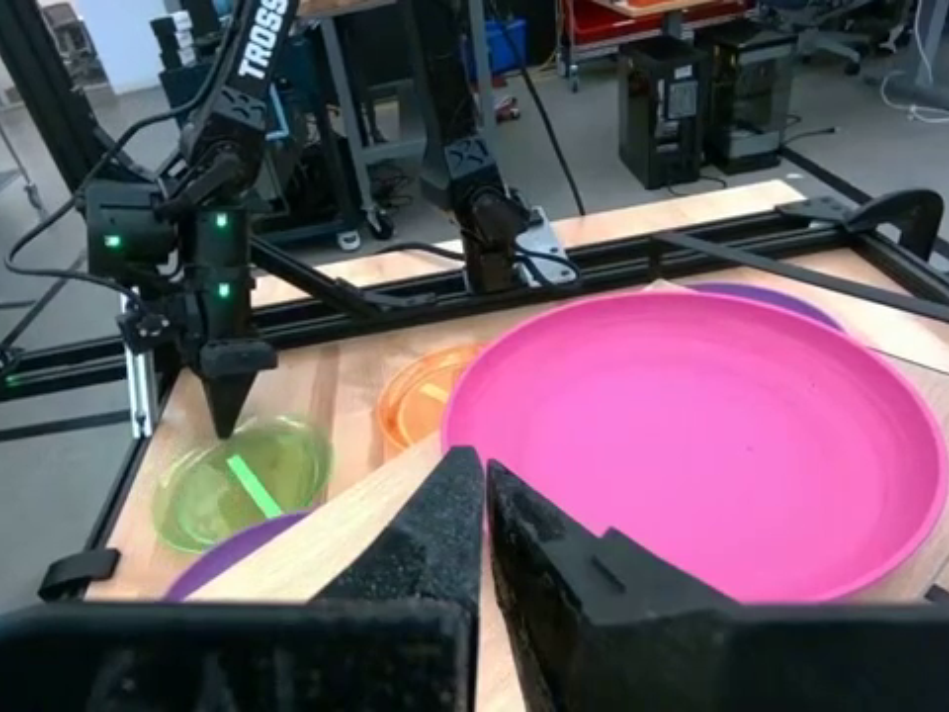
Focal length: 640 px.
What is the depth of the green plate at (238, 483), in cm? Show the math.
Real size: about 15.5 cm
Edges: (155, 515), (329, 445)
Size in pixels = sqrt((329 - 155)^2 + (515 - 445)^2) = 188 px
Distance from the camera = focal length * real size / size in pixels = 640 * 15.5 / 188 = 52.8 cm
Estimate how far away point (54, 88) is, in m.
0.548
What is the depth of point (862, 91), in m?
3.133
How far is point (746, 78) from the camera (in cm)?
255.4
